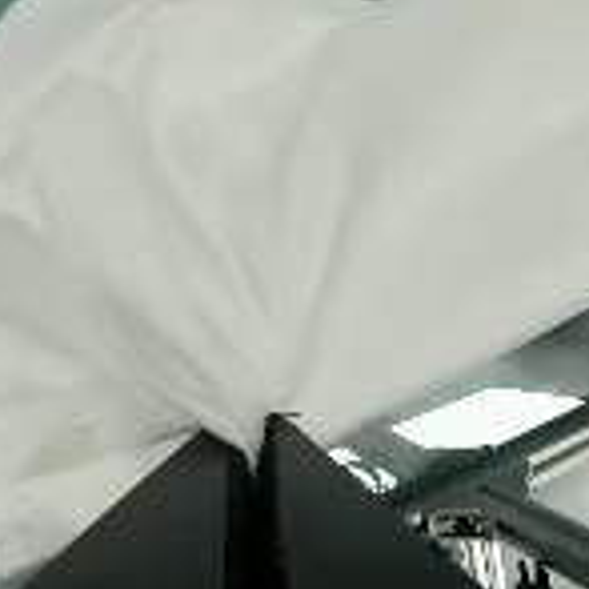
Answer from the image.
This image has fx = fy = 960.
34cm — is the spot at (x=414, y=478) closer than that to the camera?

No

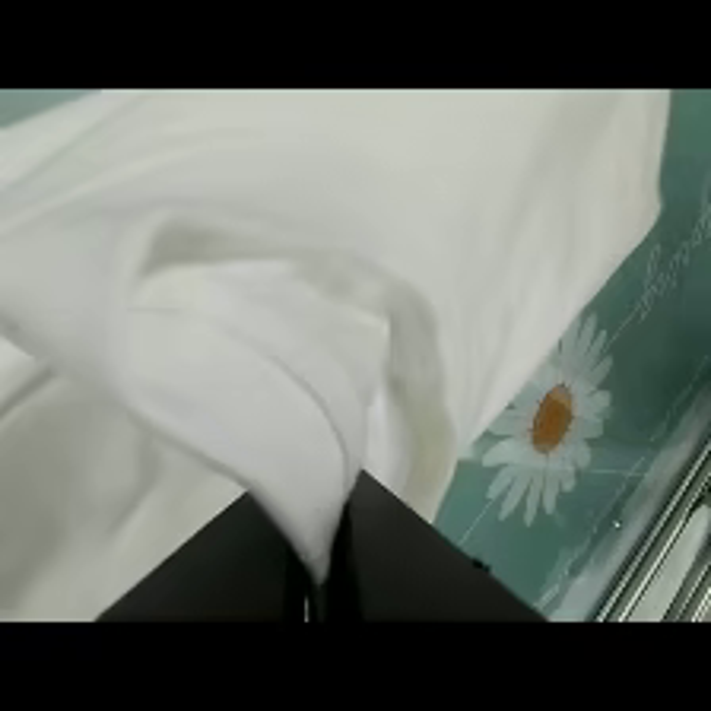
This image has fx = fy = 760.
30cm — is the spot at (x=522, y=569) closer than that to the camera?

No

